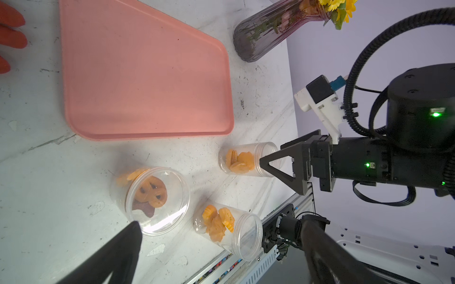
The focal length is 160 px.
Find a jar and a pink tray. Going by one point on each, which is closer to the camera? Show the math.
Jar: at (237, 237), depth ≈ 24.3 cm
Pink tray: at (147, 77), depth ≈ 28.2 cm
Compare the depths: 24.3 < 28.2
Closer to the camera: jar
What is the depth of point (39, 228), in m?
0.188
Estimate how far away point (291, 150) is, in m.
0.223
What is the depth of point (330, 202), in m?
0.699
